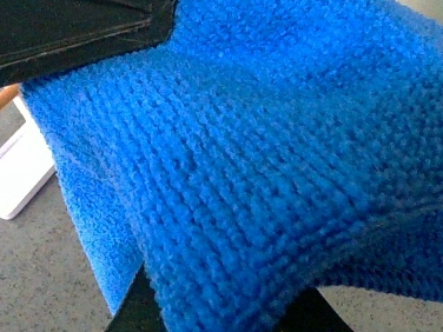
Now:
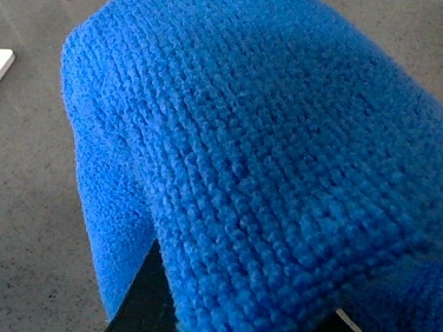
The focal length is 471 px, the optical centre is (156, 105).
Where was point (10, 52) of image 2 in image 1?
hidden
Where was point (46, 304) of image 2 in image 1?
out of view
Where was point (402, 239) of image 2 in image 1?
on the gripper
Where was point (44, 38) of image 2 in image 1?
hidden
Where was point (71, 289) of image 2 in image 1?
out of view
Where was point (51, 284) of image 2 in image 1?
hidden
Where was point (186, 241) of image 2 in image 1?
on the gripper
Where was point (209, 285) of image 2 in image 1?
on the gripper
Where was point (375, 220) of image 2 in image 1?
on the gripper
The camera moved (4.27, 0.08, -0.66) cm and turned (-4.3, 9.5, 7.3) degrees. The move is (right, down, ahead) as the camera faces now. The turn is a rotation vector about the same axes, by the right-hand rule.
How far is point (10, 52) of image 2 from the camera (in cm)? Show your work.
Same point in image 1: hidden, so can't triangulate
Depth by eye ≈ 66.3 cm
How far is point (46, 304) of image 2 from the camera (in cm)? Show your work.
Same point in image 1: out of view, so can't triangulate
Depth by eye ≈ 38.5 cm
